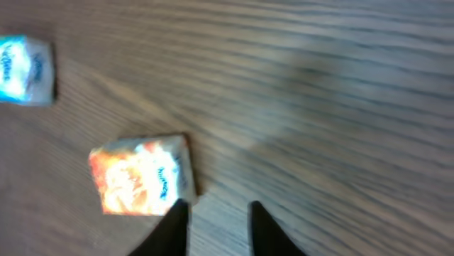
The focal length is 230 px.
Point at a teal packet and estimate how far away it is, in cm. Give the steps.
Position in the image: (27, 75)
Edges: (27, 36), (27, 104)
Size in pixels = 104 - 36 = 68 px
Physical size: about 5.5 cm
Distance from the camera = focal length * physical size / size in pixels = 230 * 5.5 / 68 = 18.6 cm
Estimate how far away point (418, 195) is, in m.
0.124
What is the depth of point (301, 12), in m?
0.131
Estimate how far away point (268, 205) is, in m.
0.155
